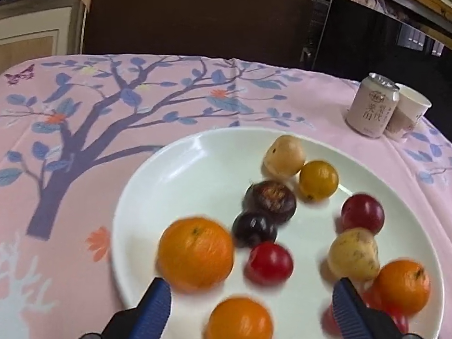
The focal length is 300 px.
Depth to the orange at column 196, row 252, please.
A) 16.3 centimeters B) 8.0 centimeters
A)
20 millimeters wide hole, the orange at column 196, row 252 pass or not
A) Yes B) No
B)
